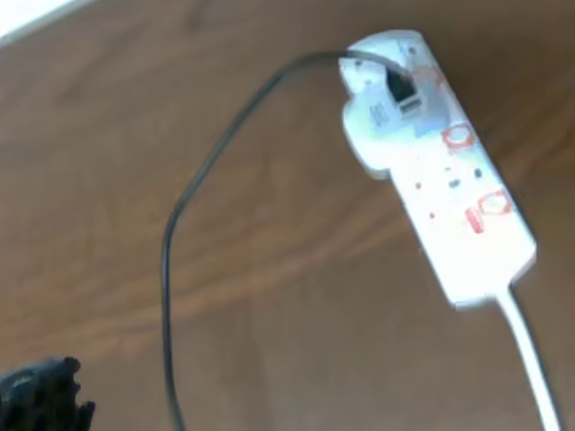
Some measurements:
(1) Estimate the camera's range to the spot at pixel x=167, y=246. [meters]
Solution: roughly 0.462 m
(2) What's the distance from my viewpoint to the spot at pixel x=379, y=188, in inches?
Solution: roughly 16.5 in
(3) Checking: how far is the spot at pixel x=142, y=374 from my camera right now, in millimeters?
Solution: roughly 439 mm
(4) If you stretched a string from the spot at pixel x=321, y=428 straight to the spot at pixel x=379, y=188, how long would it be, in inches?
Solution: roughly 6.7 in
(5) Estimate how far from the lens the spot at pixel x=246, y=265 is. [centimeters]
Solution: roughly 43.7 cm
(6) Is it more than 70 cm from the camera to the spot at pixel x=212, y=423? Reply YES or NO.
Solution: NO
